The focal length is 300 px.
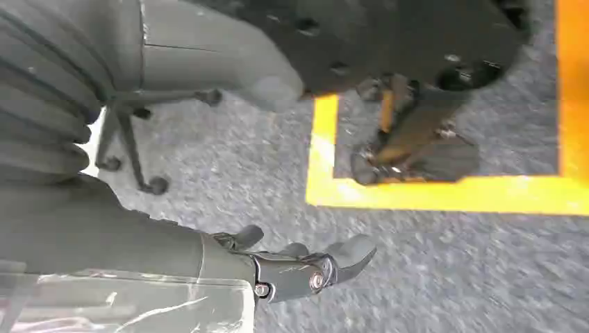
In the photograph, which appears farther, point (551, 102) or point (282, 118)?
point (282, 118)

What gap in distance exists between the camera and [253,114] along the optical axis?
2.382ft

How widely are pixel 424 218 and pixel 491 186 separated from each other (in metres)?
0.111

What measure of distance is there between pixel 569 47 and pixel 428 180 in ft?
0.929

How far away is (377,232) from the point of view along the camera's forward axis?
0.531m

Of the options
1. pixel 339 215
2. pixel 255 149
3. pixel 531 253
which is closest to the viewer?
pixel 531 253

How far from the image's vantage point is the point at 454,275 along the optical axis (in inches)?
18.07

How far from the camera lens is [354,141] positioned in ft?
1.930

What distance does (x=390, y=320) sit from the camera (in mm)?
487

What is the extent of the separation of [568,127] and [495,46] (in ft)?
1.202

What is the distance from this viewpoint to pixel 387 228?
52.4 cm

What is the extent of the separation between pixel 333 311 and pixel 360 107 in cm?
38.9

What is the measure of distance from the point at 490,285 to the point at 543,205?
0.138m

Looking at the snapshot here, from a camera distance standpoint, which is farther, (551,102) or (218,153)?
(218,153)

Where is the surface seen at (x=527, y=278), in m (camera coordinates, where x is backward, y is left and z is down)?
(-0.416, -0.325, 0.154)

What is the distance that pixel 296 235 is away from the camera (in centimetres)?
60.5

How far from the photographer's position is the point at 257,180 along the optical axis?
680mm

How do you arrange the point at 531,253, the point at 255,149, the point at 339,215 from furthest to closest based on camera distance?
1. the point at 255,149
2. the point at 339,215
3. the point at 531,253

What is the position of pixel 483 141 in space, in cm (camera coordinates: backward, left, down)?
(-47.9, -30.3, -4.4)

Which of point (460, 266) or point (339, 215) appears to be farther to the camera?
point (339, 215)

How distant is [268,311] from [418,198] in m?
0.361

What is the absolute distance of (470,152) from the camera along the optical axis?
480 mm

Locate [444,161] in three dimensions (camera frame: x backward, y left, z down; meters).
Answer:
(-0.494, -0.246, -0.012)
